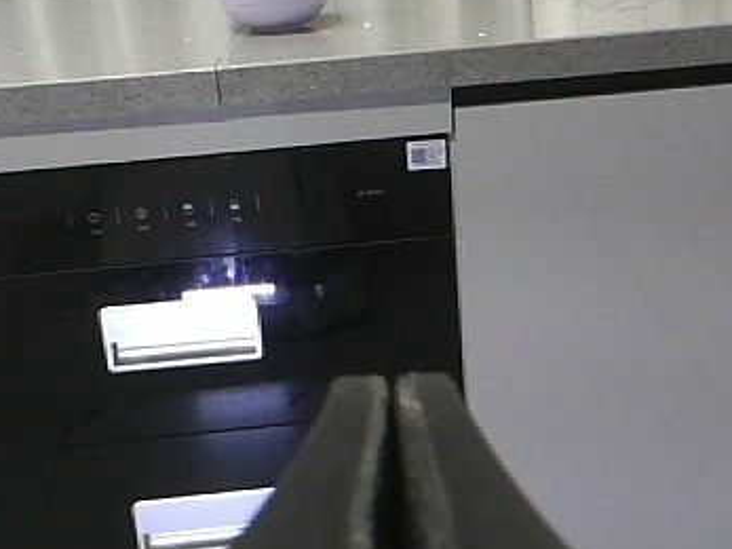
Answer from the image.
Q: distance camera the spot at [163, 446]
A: 46.9 in
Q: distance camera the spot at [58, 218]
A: 42.5 in
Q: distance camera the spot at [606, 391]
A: 46.3 in
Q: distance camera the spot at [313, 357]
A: 45.4 in
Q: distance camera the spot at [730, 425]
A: 47.2 in
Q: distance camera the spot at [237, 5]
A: 44.5 in
